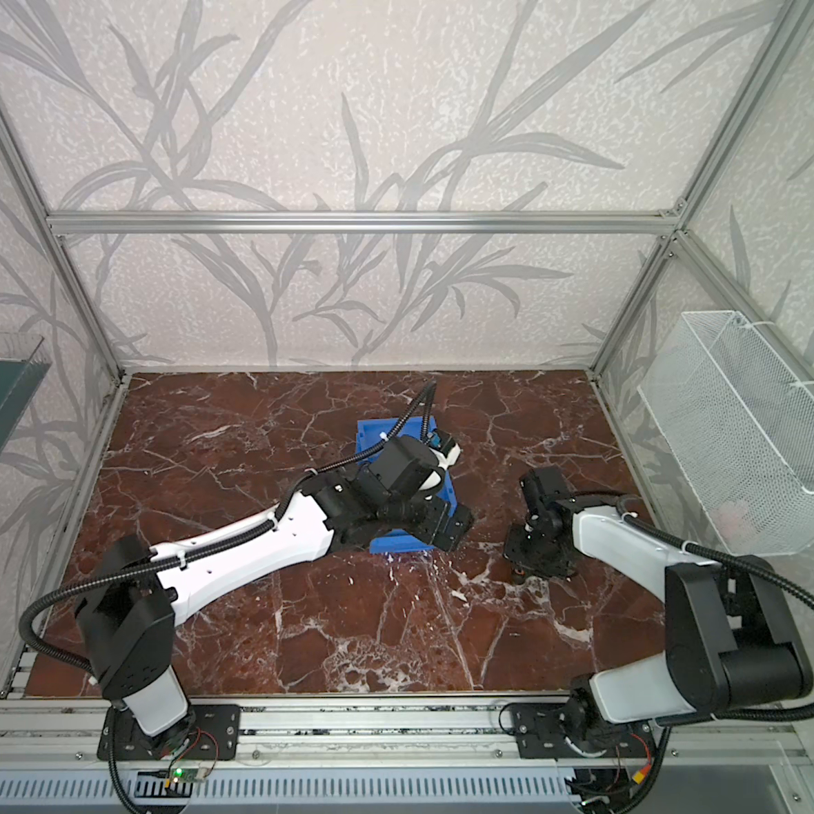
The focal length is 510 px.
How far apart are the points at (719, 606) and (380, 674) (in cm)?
50.7
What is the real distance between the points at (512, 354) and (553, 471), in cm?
55.0
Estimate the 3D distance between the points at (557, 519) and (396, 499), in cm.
24.7
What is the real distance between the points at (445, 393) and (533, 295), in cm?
29.0
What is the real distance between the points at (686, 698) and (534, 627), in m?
0.40
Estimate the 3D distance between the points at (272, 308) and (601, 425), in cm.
78.7
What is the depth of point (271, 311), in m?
1.15
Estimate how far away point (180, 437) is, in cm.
111.2
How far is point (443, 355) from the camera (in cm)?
125.6
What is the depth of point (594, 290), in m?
1.12
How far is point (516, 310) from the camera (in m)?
1.16
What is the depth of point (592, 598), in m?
0.88
